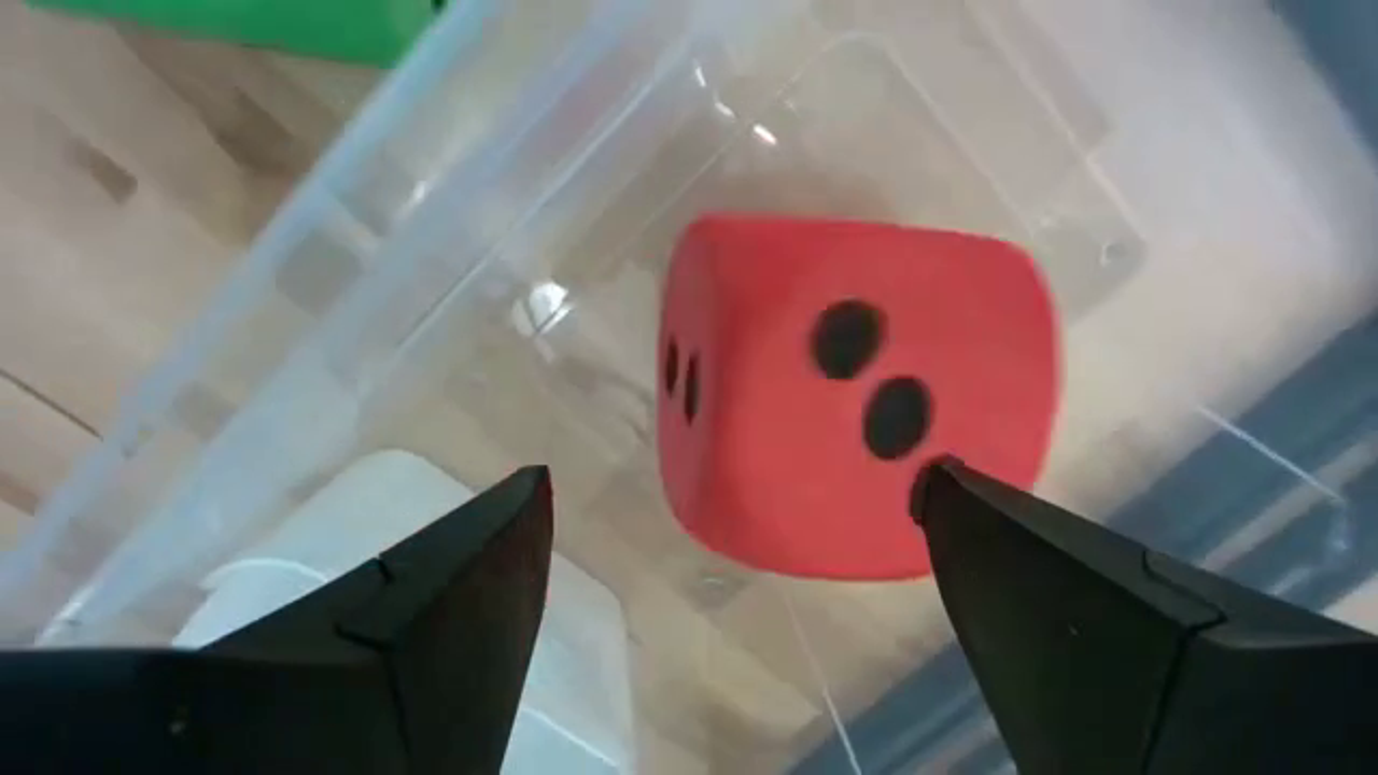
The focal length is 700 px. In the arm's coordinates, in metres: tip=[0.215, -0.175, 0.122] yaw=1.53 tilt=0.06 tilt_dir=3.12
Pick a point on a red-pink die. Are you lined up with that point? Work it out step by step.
Red-pink die: pixel (849, 399)
Spot straight below the gripper: (735, 410)
Error right in the image: about 0.025 m
Error up in the image: about 0.001 m
Image right, in the arm's axes = (cos(yaw), sin(yaw)) = (cos(1.53), sin(1.53)) = (0.041, 0.999)
Image up, in the arm's axes = (-sin(yaw), cos(yaw)) = (-0.999, 0.041)
Move = error right * image right + error up * image up = 0.025 * (0.041, 0.999) + 0.001 * (-0.999, 0.041) = (0.000, 0.025) m
New position = tip + move = (0.215, -0.175) + (0.000, 0.025) = (0.215, -0.150) m
Length of the move = sqrt(0.000^2 + 0.025^2) = 0.025 m
Lined up (within 0.02 m)? 0.025 >= 0.02, so no
